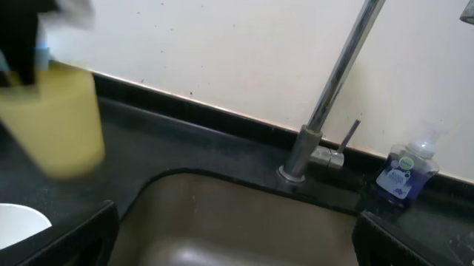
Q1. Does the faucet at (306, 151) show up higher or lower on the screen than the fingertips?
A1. Higher

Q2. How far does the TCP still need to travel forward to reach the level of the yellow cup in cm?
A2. About 12.3 cm

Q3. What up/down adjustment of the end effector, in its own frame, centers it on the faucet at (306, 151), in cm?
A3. Down 14.7 cm

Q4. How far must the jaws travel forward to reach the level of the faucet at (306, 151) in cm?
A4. About 29.1 cm

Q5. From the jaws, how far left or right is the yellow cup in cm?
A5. Left 16.7 cm

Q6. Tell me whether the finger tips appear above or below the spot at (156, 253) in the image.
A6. Above

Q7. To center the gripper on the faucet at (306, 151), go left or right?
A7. Right

